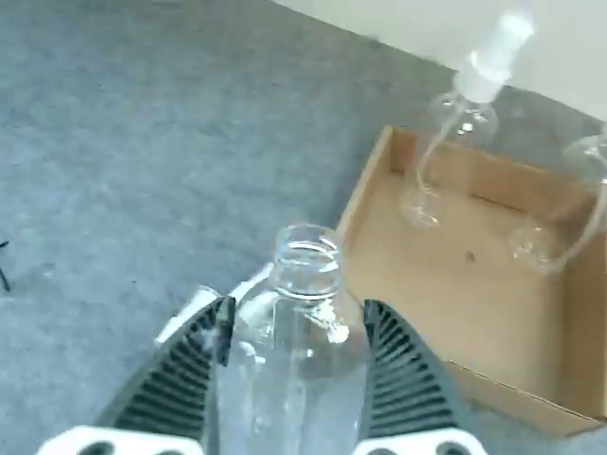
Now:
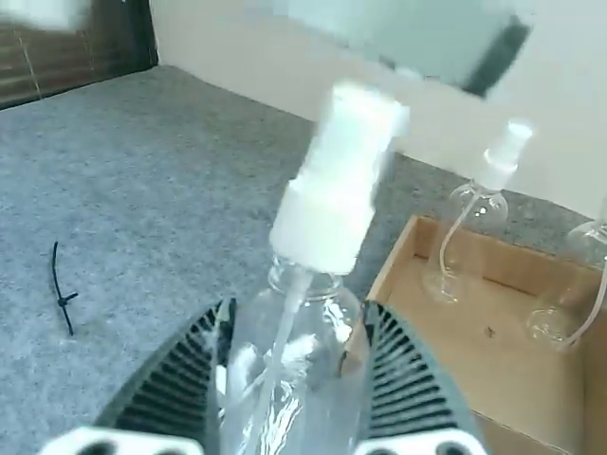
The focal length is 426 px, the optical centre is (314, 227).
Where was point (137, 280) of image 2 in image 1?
[76, 219]
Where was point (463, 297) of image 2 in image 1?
[444, 217]
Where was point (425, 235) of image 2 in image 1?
[402, 149]
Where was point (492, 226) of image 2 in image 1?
[478, 141]
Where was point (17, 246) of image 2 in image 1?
out of view
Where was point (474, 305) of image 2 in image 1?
[454, 226]
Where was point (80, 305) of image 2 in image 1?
[12, 255]
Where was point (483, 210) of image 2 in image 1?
[468, 127]
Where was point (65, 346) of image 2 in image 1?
[3, 305]
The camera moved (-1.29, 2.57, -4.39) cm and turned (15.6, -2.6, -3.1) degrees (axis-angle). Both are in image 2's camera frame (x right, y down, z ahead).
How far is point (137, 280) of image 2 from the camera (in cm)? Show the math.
In image 1: (76, 219)
Lens distortion: small
Without the rotation = (76, 219) rotated by (-15.6, 2.6, 3.1) degrees = (92, 323)
Disparity in x = 92 − 137 = -45 px
Pixels from centre = 92 − 314 = -222 px
Depth = (focal length × move right − pixels from centre × move ahead) / disparity = (426 × (-1.29) − (-222) × (-4.39)) / (-45) = (-549.54 − 974.58) / (-45) = -1524.12 / (-45) = 33.9 cm
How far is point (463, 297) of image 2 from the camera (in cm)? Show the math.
In image 1: (444, 217)
Lens distortion: small
Without the rotation = (444, 217) rotated by (-15.6, 2.6, 3.1) degrees = (468, 344)
Disparity in y = 344 − 297 = 47 px
Pixels from centre = 344 − 227 = 117 px
Depth = (focal length × move down − pixels from centre × move ahead) / disparity = (426 × 2.57 − 117 × (-4.39)) / 47 = (1094.82 − (-513.63)) / 47 = 1608.45 / 47 = 34.2 cm
